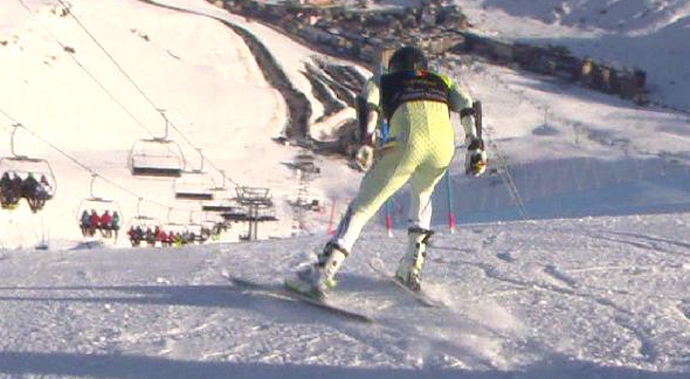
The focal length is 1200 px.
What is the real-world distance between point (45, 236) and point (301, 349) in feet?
64.5

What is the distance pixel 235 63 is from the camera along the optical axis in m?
42.4

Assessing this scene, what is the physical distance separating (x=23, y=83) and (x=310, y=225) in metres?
13.1

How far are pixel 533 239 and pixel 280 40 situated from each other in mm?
40993

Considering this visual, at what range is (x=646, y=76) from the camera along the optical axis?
49.9 metres

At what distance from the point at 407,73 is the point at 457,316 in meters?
1.13

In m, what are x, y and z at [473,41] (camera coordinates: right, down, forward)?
(5.60, -6.46, 52.54)

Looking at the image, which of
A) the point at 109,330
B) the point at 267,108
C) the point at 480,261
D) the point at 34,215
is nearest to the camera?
the point at 109,330

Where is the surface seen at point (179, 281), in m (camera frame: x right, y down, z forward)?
(-0.78, 0.43, 5.73)

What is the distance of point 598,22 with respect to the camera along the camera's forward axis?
190 feet

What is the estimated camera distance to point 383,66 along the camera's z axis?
549 centimetres

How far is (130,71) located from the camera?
39477mm

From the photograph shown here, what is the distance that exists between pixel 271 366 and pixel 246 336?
0.43 metres

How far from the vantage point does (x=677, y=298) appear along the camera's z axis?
5161mm

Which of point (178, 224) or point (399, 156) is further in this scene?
point (178, 224)

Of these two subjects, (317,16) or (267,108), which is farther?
(317,16)

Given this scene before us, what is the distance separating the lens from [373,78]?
5290 millimetres

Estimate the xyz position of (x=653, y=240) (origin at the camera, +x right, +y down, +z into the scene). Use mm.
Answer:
(1817, 298, 6994)

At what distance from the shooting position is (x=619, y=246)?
672 cm

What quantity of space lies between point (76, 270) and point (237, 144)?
29.2m

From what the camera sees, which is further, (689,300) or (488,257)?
(488,257)

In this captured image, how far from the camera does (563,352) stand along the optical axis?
4.28 metres

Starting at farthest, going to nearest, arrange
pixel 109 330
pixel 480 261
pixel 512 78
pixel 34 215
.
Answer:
pixel 512 78 → pixel 34 215 → pixel 480 261 → pixel 109 330
